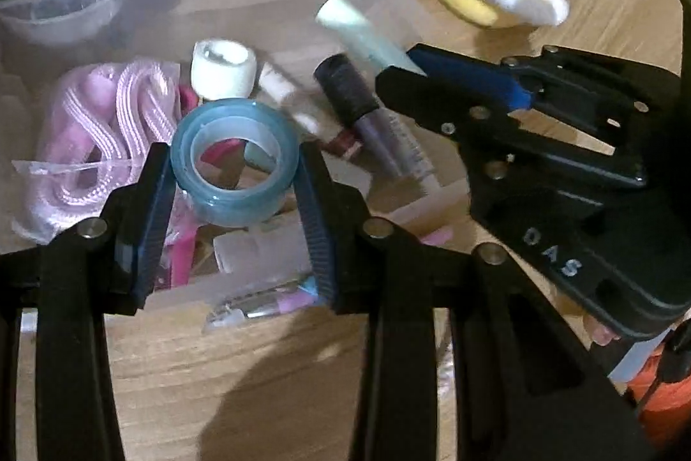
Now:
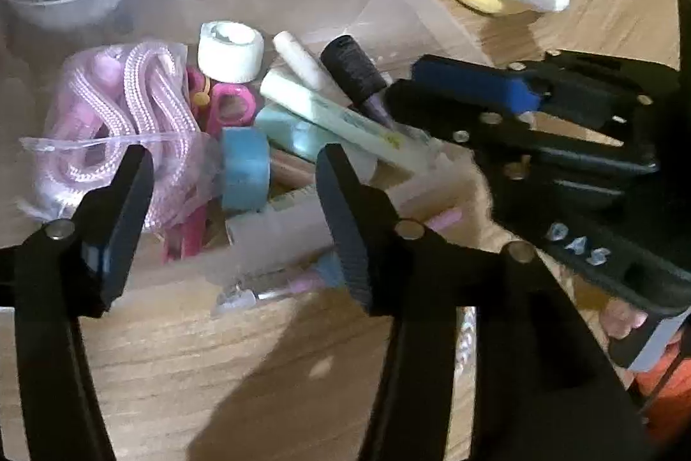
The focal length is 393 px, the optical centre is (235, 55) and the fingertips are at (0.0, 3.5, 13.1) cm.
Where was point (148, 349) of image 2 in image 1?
[141, 364]
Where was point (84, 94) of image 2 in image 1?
[76, 115]
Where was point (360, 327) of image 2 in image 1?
[345, 345]
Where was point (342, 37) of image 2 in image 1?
[336, 56]
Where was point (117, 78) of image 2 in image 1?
[109, 99]
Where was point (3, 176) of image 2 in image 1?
[0, 193]
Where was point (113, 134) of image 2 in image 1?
[105, 157]
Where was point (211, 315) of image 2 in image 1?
[202, 332]
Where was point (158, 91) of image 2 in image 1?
[150, 113]
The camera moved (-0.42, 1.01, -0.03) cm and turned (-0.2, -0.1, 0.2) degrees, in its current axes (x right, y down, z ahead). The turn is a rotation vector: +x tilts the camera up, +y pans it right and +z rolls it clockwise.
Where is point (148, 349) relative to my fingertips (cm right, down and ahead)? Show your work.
In image 1: (141, 364)
Lens distortion: too large to triangulate
Depth by eye ≈ 13.7 cm
Right of the camera ≈ -3.9 cm
Down from the camera ≈ 13.2 cm
From the fingertips = (right, down, depth) − fingertips = (-3.9, 13.2, 13.7) − (0.0, 3.5, 13.1) = (-3.9, 9.7, 0.6) cm
Between the fingers? no
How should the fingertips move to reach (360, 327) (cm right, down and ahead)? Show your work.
In image 1: (345, 345)
Lens distortion: too large to triangulate
Depth by eye ≈ 15.1 cm
Right of the camera ≈ 6.1 cm
Down from the camera ≈ 13.3 cm
From the fingertips = (right, down, depth) − fingertips = (6.1, 13.3, 15.1) − (0.0, 3.5, 13.1) = (6.1, 9.8, 2.0) cm
Between the fingers? no
